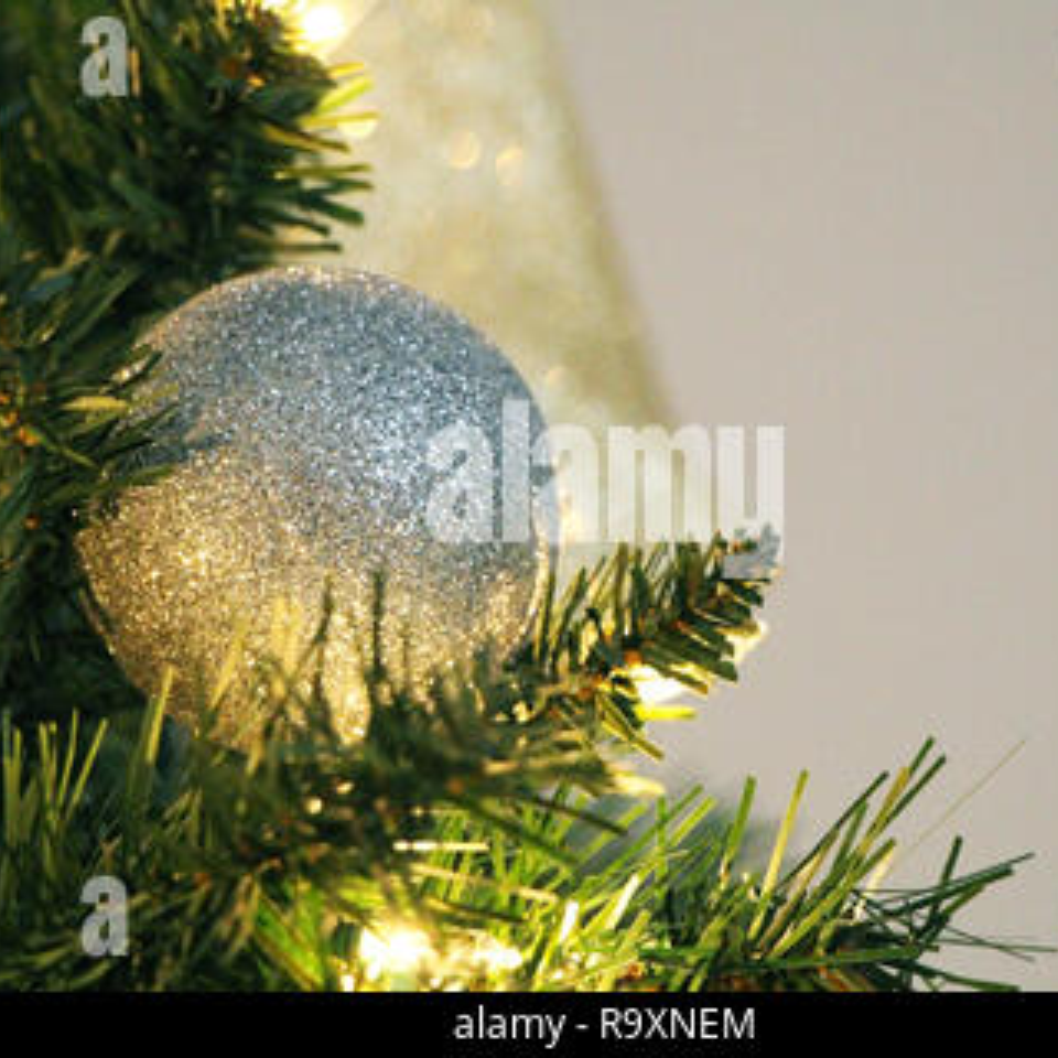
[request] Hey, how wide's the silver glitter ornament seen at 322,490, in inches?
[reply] ~2.8 inches
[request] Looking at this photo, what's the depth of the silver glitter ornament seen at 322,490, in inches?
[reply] ~9.4 inches
